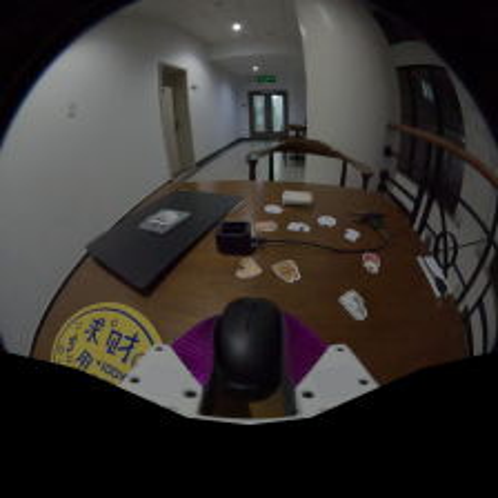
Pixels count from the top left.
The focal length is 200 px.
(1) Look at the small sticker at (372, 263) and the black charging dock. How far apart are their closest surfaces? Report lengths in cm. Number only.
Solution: 17.3
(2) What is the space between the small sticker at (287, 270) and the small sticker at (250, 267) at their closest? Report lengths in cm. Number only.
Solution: 1.7
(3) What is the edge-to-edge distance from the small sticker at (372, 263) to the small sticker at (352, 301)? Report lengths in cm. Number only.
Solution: 5.5
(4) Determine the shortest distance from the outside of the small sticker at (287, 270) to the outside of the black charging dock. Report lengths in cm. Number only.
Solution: 4.4
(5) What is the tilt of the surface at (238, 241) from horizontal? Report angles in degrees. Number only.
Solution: 81
